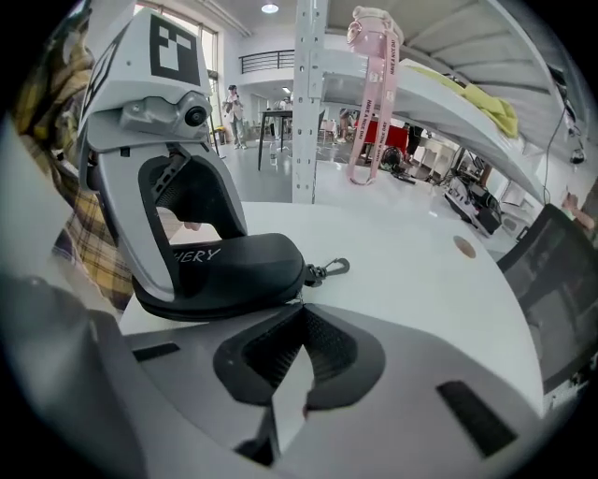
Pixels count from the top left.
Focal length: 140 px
Can you tell me which is farther away, the spot at (301, 162) or the spot at (299, 193)? the spot at (299, 193)
Say whether the spot at (401, 225) is located less than 40cm from the camera that shot this. True or false? true
Say the depth of the spot at (307, 227). 20.7cm
The spot at (222, 311) — depth? 7.1cm
For the log: distance between the spot at (416, 245) and the spot at (205, 228)? 33.1cm
what is distance of the spot at (205, 228) to the camera 19.6cm
